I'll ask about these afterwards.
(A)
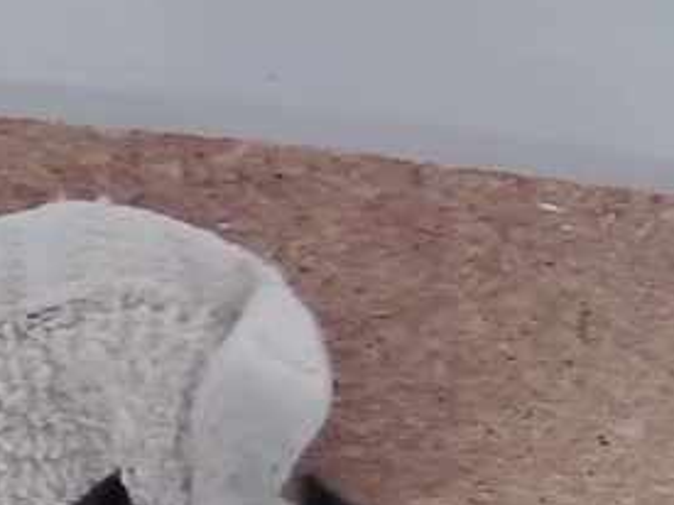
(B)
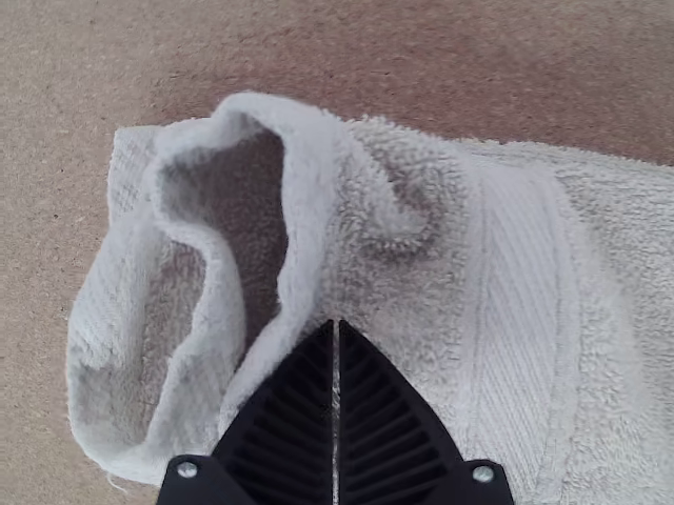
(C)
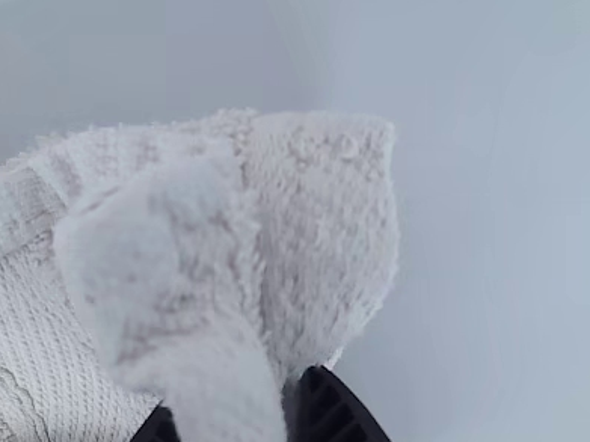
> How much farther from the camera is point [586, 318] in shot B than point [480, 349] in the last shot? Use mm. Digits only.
24
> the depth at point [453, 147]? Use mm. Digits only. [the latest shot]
137
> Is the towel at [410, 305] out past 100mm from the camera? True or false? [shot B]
true
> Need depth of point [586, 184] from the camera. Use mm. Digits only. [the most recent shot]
136
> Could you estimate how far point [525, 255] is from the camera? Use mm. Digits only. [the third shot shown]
137
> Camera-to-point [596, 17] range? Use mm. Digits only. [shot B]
165
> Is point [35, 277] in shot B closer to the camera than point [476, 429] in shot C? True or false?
false
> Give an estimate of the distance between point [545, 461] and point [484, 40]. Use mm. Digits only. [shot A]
41
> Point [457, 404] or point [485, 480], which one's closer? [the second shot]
point [485, 480]
